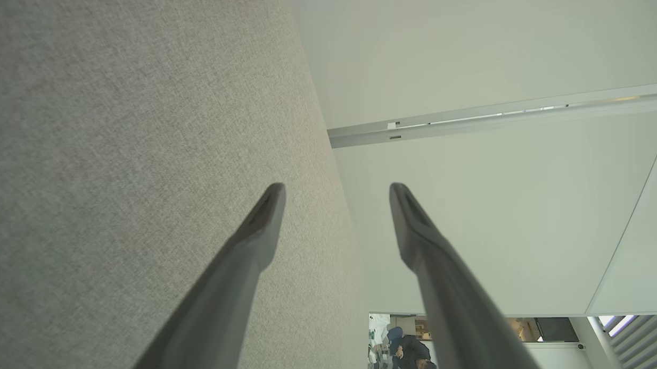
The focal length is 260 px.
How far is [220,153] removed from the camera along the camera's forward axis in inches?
7.22

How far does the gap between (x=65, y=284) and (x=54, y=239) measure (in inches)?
0.82

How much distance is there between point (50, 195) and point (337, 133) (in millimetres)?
776

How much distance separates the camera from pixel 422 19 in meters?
0.614

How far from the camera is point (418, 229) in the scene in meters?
0.084

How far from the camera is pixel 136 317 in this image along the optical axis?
134 mm

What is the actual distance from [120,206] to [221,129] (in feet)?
0.272

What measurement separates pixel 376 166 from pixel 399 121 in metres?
0.177

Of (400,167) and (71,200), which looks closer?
(71,200)

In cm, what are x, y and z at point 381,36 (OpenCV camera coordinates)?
(13.5, -37.7, 65.2)

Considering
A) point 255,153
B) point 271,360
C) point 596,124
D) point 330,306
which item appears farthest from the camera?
point 596,124

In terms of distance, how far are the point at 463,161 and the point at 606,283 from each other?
802 mm

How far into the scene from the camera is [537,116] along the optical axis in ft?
2.308

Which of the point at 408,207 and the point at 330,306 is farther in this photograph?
the point at 330,306

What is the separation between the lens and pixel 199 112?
0.546 ft

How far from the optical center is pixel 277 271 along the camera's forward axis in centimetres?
25.3

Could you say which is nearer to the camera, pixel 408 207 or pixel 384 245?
pixel 408 207

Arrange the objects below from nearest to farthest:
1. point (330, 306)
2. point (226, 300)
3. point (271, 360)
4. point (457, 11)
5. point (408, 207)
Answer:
point (226, 300), point (408, 207), point (271, 360), point (330, 306), point (457, 11)

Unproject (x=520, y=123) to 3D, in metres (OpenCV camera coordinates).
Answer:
(0.543, -0.174, 0.723)

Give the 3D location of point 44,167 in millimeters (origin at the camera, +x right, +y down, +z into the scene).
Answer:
(-113, -7, 97)

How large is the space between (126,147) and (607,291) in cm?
154.6

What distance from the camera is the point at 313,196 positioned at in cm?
35.3

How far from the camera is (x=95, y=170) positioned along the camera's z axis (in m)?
0.114
